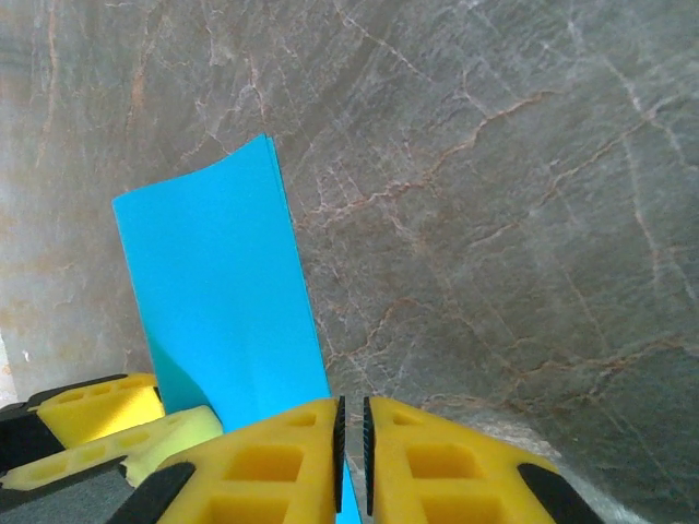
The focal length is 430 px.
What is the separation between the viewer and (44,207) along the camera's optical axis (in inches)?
12.48

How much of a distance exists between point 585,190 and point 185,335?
0.507 feet

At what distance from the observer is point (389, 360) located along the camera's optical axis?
0.116 m

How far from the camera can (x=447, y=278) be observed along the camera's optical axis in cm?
10.0

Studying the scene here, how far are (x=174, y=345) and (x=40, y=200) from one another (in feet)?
0.750

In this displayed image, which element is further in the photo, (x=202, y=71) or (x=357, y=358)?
(x=202, y=71)

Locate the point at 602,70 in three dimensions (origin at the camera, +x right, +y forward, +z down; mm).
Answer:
(43, 73, -32)

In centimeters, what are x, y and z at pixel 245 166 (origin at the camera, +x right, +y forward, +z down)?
(-3.6, 14.2, -3.1)

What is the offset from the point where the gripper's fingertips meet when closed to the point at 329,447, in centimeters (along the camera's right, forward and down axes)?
(-0.4, -2.3, -0.4)

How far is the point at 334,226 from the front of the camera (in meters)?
0.121

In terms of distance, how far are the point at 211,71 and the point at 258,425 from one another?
12.3cm

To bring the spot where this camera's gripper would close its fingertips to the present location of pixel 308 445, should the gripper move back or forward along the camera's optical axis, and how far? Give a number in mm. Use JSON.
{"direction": "back", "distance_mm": 23}

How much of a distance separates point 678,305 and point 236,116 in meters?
0.130

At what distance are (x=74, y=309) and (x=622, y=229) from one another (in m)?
0.344

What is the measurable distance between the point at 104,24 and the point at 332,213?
16.6 cm

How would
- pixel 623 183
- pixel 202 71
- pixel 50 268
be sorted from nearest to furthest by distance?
pixel 623 183, pixel 202 71, pixel 50 268

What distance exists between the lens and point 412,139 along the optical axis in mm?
100

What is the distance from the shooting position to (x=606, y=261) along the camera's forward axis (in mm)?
77

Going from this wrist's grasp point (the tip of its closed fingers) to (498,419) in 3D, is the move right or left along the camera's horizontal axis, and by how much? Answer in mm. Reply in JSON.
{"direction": "right", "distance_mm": 33}

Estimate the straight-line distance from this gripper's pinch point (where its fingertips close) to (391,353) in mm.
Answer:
25

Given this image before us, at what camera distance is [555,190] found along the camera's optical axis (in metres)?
0.081

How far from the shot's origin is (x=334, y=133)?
115mm

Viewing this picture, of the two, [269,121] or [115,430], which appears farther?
[115,430]

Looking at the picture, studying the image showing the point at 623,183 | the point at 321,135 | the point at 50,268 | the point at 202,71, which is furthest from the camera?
the point at 50,268

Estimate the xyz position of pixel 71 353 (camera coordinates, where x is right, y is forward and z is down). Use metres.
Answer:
(-0.224, 0.335, 0.075)

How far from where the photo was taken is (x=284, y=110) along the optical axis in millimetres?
126

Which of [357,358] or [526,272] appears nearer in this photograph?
[526,272]
